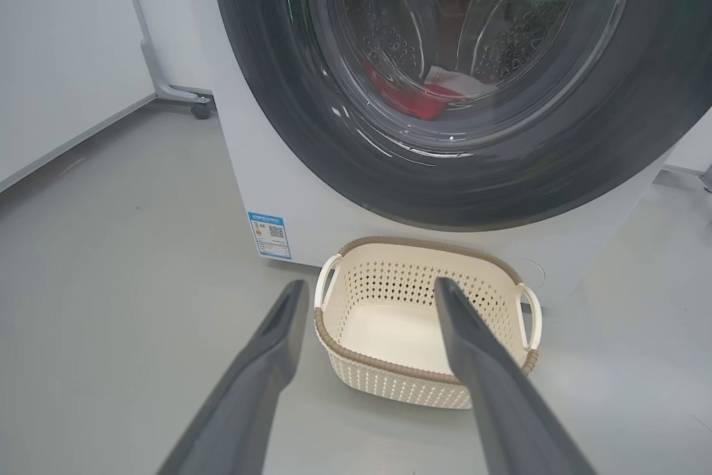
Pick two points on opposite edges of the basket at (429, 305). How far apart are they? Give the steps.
Physical size ≈ 24.0 cm
Edges: (413, 403), (439, 244)
Apparent size = √((439 - 413)² + (403 - 244)²) = 161 px
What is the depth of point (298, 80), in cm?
37.9
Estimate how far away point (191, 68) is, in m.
1.095
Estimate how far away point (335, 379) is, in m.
0.508
